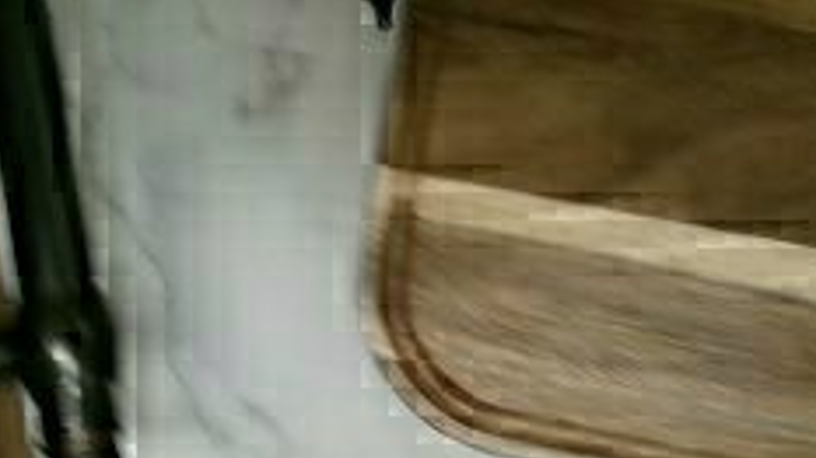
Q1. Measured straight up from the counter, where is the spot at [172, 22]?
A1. It's 0.0cm up.

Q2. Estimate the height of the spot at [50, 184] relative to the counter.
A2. It's 8.0cm up.

